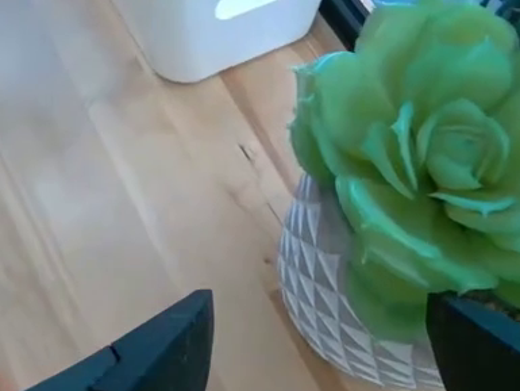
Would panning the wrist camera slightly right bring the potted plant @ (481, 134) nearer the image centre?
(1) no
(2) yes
(2) yes
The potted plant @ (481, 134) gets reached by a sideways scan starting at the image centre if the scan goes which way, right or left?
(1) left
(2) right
(2) right
